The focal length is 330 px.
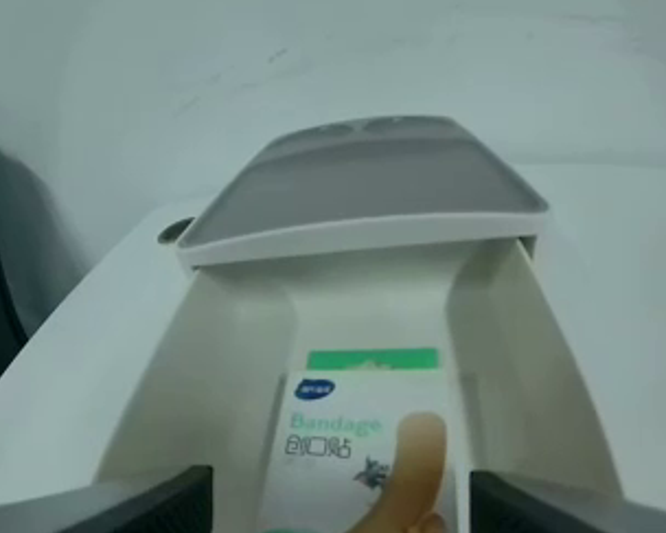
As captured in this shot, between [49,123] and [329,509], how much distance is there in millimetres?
701

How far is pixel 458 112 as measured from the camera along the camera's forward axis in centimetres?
42.9

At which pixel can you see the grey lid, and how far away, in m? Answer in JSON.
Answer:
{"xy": [366, 180], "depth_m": 0.208}

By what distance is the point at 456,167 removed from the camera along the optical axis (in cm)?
21.1

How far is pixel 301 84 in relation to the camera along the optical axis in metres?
0.429

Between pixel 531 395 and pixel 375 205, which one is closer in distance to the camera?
pixel 531 395

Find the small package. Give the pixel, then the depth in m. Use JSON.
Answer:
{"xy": [360, 501], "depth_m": 0.105}

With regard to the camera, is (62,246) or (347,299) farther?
(62,246)

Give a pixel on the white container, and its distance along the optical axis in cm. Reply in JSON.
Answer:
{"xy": [209, 380], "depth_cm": 16.0}

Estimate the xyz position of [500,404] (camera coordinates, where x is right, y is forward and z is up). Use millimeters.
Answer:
(81, 140, -65)

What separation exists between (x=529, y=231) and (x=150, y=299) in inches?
12.71

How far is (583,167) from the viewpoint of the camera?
402 mm

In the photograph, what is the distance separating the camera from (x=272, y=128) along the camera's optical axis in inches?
18.26

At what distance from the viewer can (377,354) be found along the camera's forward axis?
6.73 inches

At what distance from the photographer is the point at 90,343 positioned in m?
0.263

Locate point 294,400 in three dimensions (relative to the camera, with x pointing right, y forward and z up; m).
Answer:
(-0.018, 0.148, -0.063)

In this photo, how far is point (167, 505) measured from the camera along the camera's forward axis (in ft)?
0.189

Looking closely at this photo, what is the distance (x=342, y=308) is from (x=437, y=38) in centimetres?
38.5

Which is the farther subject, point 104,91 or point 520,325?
point 104,91

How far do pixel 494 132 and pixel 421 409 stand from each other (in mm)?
441
